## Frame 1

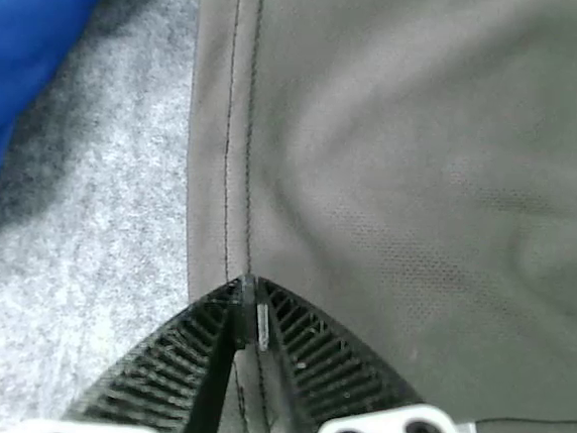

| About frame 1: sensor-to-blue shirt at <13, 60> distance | 12.2 centimetres |
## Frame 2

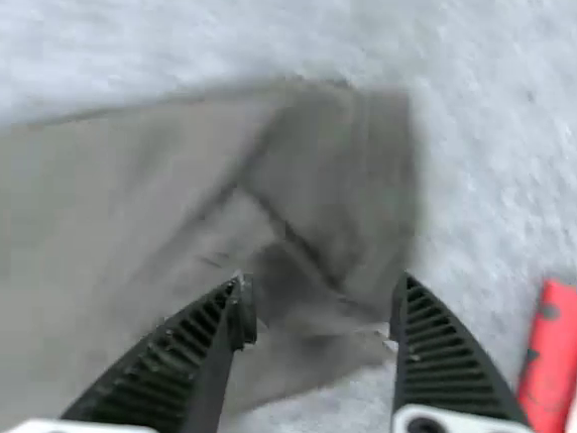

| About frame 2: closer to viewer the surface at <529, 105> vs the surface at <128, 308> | The surface at <128, 308> |
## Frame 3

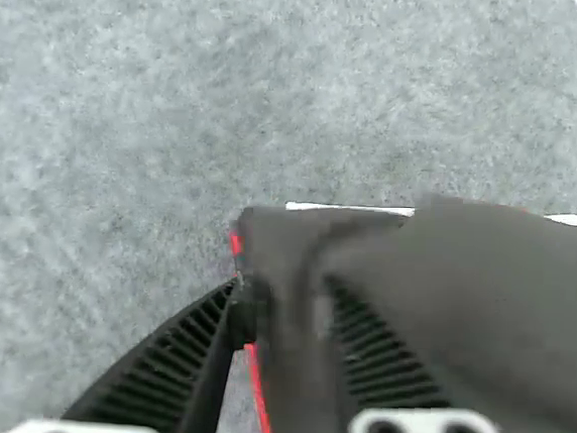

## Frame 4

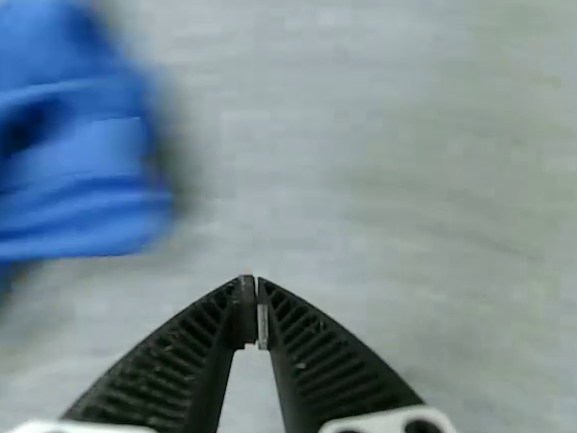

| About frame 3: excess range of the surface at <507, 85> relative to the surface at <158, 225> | 9.6 centimetres |
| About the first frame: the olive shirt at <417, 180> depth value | 14.0 centimetres |
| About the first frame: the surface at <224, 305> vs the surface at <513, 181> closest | The surface at <224, 305> |
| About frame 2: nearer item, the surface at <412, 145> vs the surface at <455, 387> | The surface at <455, 387> |
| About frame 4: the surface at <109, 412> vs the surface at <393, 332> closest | The surface at <109, 412> |
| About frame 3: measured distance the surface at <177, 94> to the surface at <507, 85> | 21.9 centimetres |
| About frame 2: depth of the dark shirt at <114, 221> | 19.5 centimetres |
